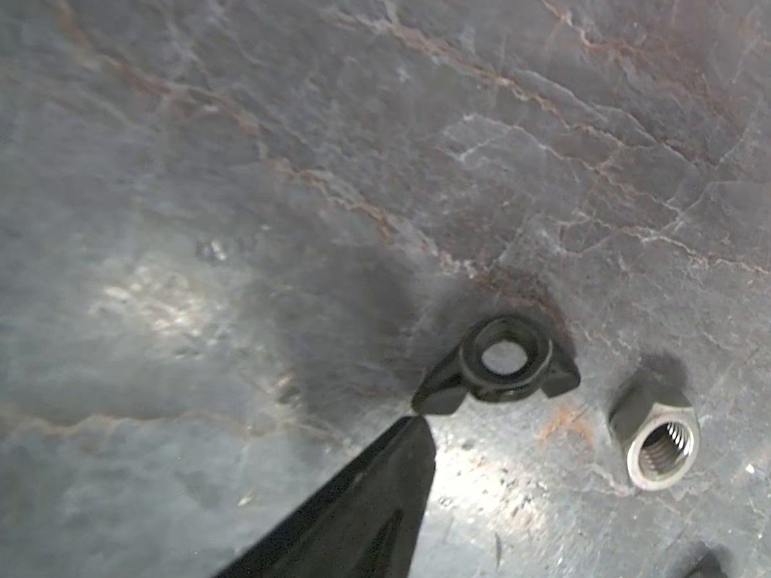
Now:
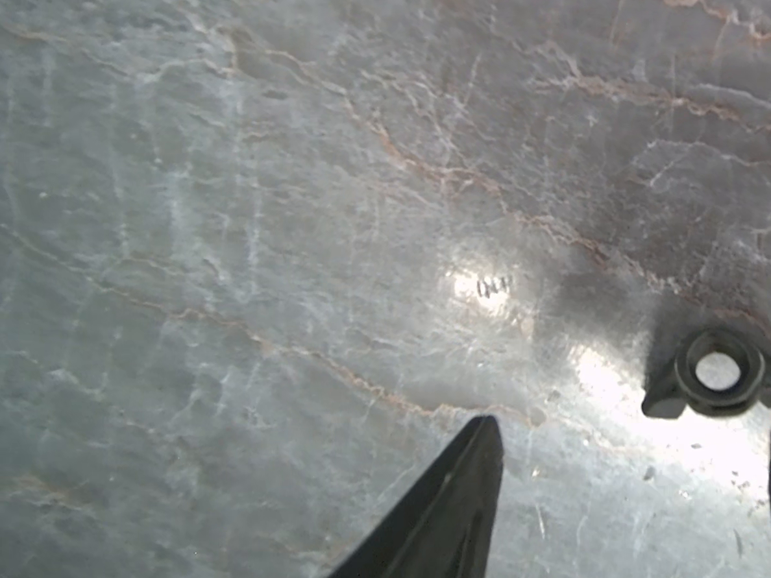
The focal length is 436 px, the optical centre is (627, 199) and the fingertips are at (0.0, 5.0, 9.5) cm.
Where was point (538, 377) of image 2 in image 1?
[273, 372]
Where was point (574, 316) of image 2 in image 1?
[341, 296]
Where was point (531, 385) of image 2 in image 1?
[261, 382]
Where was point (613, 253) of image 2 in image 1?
[405, 226]
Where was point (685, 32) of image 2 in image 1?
[520, 16]
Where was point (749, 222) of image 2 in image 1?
[555, 213]
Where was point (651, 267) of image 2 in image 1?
[447, 247]
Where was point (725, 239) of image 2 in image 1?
[530, 227]
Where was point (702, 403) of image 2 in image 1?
[486, 388]
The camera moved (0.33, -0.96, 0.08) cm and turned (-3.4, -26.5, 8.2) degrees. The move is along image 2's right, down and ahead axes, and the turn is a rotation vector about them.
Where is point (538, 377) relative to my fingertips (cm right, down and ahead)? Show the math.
In image 1: (273, 372)
Lens distortion: small
Corrected for the turn = (273, 372) rotated by (3.4, 26.5, -8.2) degrees = (552, 338)
Disparity in y = 338 − 377 = -39 px
Pixels from centre = 338 − 199 = 139 px
Depth = (focal length × move down − pixels from centre × move ahead) ÷ disparity = (436 × (-0.96) − 139 × 0.08) ÷ (-39) = (-418.56 − 11.12) ÷ (-39) = -429.68 ÷ (-39) = 11.0 cm
Right of the camera ≈ -2.2 cm
Down from the camera ≈ 4.2 cm
Offset = (right, down, depth) − fingertips = (-2.2, 4.2, 11.0) − (0.0, 5.0, 9.5) = (-2.2, -0.8, 1.5) cm
Would closing now pinch that exact spot? no
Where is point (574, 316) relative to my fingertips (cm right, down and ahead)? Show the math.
In image 1: (341, 296)
Lens distortion: small
Corrected for the turn = (341, 296) rotated by (3.4, 26.5, -8.2) degrees = (588, 276)
Disparity in y = 276 − 316 = -40 px
Pixels from centre = 276 − 199 = 77 px
Depth = (focal length × move down − pixels from centre × move ahead) ÷ disparity = (436 × (-0.96) − 77 × 0.08) ÷ (-40) = (-418.56 − 6.16) ÷ (-40) = -424.72 ÷ (-40) = 10.6 cm
Right of the camera = (x − centre x) × depth ÷ focal length = (574 − 627) × 10.6 ÷ 436 = -1.3 cm
Down from the camera = (y − centre y) × depth ÷ focal length = (316 − 199) × 10.6 ÷ 436 = 2.8 cm
Offset = (right, down, depth) − fingertips = (-1.3, 2.8, 10.6) − (0.0, 5.0, 9.5) = (-1.3, -2.2, 1.1) cm
Would closing now pinch that exact spot? no
